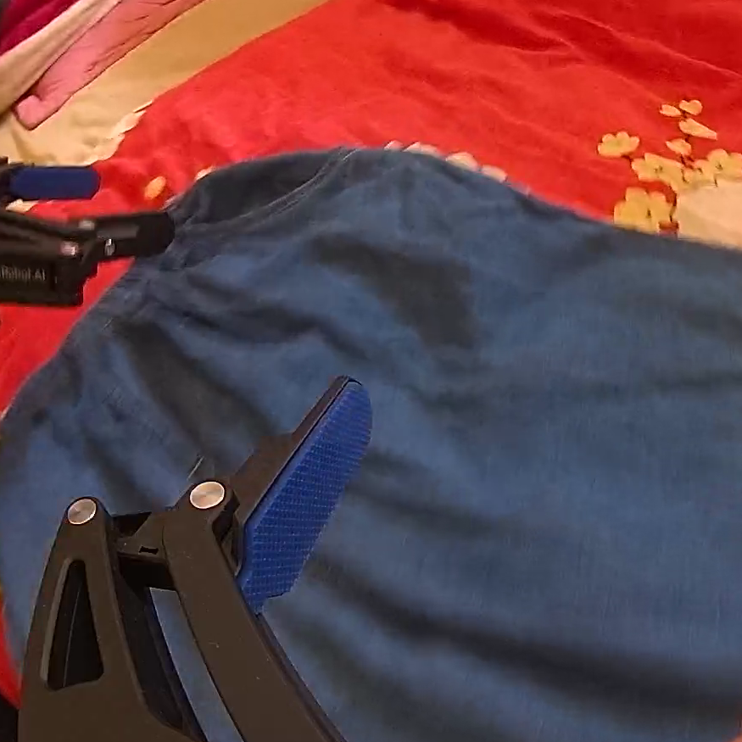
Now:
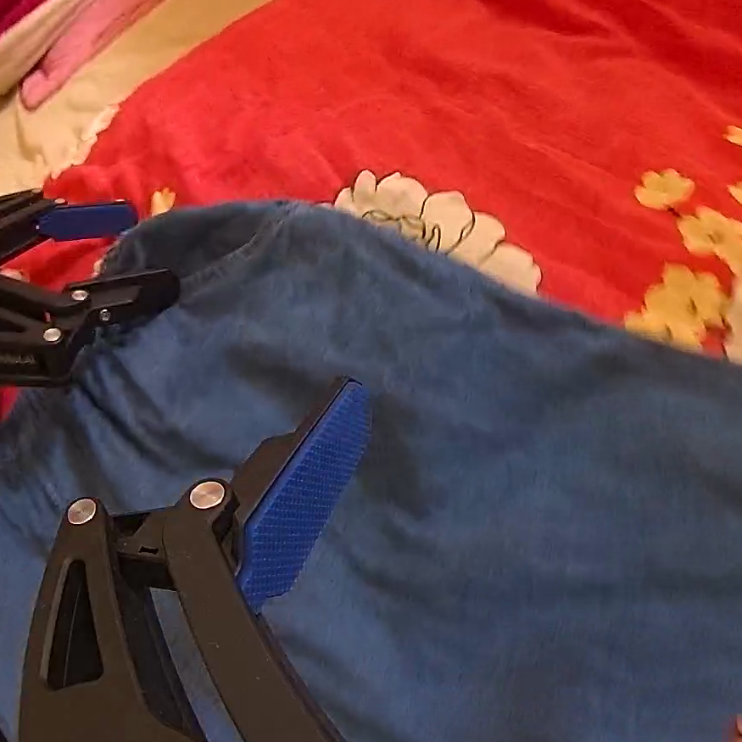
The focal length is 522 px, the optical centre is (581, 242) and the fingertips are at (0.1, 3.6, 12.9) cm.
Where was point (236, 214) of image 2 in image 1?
[296, 160]
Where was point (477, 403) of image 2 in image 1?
[508, 262]
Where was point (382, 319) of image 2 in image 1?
[437, 209]
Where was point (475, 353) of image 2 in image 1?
[504, 231]
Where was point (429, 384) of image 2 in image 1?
[474, 250]
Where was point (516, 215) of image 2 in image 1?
[513, 165]
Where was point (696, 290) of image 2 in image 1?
[650, 203]
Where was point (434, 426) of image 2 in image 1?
[480, 278]
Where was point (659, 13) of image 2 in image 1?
[601, 29]
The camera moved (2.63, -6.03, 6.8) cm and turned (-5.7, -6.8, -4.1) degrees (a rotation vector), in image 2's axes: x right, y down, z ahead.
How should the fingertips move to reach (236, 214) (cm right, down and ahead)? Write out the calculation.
Same point in image 1: (296, 160)
Lens distortion: too large to triangulate
Estimated depth: about 16.4 cm
Right of the camera: about -12.9 cm
Down from the camera: about -1.0 cm
From the fingertips = (right, down, depth) - fingertips = (-12.9, -1.0, 16.4) - (0.1, 3.6, 12.9) = (-13.0, -4.6, 3.5) cm
Is that point where the fingertips would close? no
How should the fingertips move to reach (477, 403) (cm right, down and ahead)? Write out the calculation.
Same point in image 1: (508, 262)
Lens distortion: small
With the camera's turn undone = (508, 262) rotated by (5.7, 6.8, 4.1) degrees = (571, 207)
Disparity in y = 207 - 403 = -196 px
Pixels from centre = 207 - 242 = -35 px
Depth = (focal length * move down - pixels from centre * move ahead) / disparity = (522 * (-6.03) - (-35) * 6.8) / (-196) = (-3147.66 - (-238)) / (-196) = -2909.66 / (-196) = 14.8 cm
Right of the camera: about -3.1 cm
Down from the camera: about 4.8 cm
From the fingertips = (right, down, depth) - fingertips = (-3.1, 4.8, 14.8) - (0.1, 3.6, 12.9) = (-3.2, 1.2, 1.9) cm
Is that point where the fingertips would close? no
